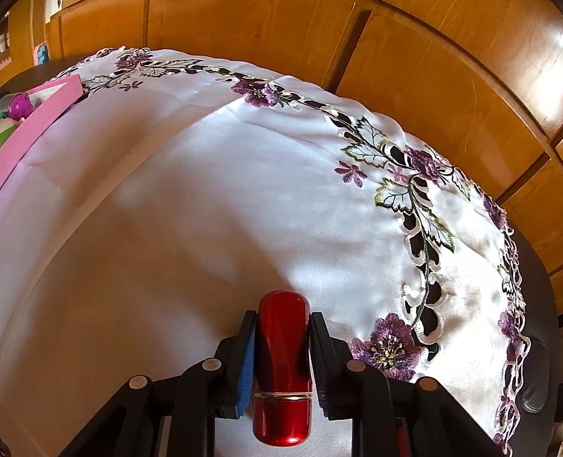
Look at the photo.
Operator: Looking at this photo, what's the depth of the point at [230, 376] in mm? No need to be exact. Return JSON.
Robot: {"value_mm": 69}
Operator: Estimate the camera's range to the point at [196, 62]. Answer in mm. No need to be exact. Return JSON.
Robot: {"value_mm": 269}
Operator: Who's farther from the camera here, the point at [128, 243] or the point at [250, 220]? Return JSON.
Robot: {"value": "point at [250, 220]"}
Operator: Depth of the point at [311, 74] from the viewer in mm? No need to be exact. Return JSON.
Robot: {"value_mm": 331}
Operator: What depth does the camera see the point at [94, 259] at in mm? No need to be exact. Return JSON.
Robot: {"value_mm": 108}
